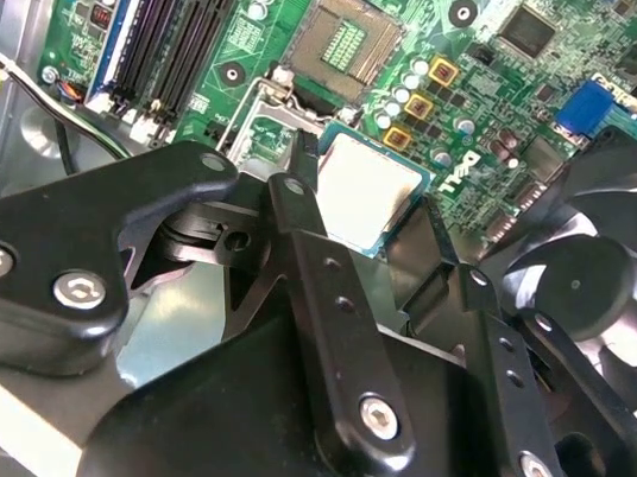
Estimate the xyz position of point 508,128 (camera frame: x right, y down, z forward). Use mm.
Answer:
(92, -53, 224)

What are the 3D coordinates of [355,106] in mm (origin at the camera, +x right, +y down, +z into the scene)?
(18, -63, 221)

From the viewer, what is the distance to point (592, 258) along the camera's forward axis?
154 mm

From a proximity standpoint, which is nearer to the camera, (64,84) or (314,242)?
(314,242)

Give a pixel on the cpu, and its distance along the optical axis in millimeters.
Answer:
[370, 191], 149 millimeters

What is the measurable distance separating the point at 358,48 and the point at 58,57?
0.138 metres

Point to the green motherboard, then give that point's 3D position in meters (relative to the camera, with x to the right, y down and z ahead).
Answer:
[516,93], at (0.093, -0.068, 0.216)

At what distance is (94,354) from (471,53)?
201 millimetres

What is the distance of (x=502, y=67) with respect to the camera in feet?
0.689

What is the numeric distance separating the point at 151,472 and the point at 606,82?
23.9cm

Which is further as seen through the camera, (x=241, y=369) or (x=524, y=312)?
(x=524, y=312)

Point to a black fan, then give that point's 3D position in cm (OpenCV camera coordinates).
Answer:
(616, 235), at (10.2, -0.1, 15.8)

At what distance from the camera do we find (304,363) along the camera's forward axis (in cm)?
7.1

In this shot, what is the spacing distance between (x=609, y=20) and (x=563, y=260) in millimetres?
115

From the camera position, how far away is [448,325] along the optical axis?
111 mm

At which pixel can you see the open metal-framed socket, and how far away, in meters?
(345, 39), 0.204 meters

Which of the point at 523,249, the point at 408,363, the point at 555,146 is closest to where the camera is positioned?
the point at 408,363

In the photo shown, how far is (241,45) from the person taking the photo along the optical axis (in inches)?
8.23

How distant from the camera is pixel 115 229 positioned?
7.7cm

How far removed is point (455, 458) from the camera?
7.3cm

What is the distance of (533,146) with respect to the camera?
0.226m
